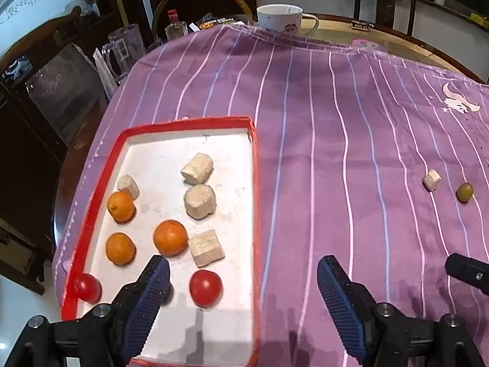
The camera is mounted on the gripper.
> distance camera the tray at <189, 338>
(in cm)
20.3 centimeters
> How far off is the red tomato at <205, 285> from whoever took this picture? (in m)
0.208 meters
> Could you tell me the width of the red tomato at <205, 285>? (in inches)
1.1 inches
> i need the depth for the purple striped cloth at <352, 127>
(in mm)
337 millimeters
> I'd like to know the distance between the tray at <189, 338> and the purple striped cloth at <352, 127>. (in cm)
34.3 centimeters
